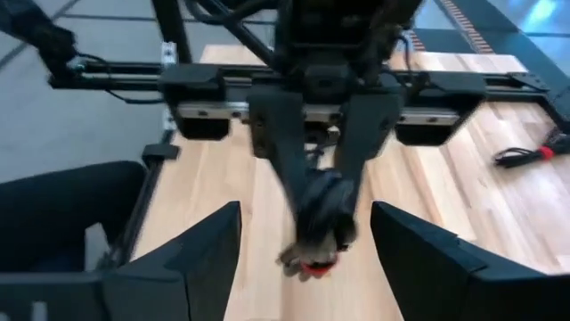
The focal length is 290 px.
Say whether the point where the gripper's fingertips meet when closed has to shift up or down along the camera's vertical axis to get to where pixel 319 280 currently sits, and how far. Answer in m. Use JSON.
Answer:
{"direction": "down", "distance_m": 0.128}

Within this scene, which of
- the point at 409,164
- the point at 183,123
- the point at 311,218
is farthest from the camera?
the point at 409,164

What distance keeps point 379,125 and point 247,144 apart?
1.204ft

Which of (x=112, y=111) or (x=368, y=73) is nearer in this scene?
(x=368, y=73)

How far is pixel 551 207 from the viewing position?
1.413ft

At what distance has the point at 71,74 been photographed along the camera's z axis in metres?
0.558

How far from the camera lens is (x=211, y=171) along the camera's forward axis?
458 millimetres

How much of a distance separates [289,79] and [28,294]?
13.8cm

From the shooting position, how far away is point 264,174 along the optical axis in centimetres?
45.7

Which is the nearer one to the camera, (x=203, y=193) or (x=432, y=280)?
(x=432, y=280)

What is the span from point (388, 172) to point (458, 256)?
0.420 metres

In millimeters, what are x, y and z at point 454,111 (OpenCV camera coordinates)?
(109, -32, 180)

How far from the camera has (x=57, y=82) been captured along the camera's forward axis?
1.847 feet

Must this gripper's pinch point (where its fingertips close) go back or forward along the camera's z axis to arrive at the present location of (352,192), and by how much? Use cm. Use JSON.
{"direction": "forward", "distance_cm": 1.9}

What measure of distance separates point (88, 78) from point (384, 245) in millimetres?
669

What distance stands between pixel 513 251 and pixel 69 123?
205.2 cm

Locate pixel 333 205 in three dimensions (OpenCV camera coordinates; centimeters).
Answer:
(2.1, 1.8, 12.1)

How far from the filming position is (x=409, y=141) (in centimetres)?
19.9

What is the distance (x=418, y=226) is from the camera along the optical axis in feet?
0.273

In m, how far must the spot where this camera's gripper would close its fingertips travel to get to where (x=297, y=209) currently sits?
0.018

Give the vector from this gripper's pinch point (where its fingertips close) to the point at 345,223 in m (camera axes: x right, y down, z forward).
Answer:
(0.016, 0.007, 0.012)

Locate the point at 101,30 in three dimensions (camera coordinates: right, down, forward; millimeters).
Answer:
(-1498, -1087, 2346)

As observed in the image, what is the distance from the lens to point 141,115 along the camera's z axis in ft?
5.639

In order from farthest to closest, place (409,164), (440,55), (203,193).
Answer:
(440,55), (409,164), (203,193)

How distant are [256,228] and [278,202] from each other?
51mm

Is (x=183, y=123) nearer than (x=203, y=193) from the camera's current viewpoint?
Yes

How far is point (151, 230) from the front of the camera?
393mm
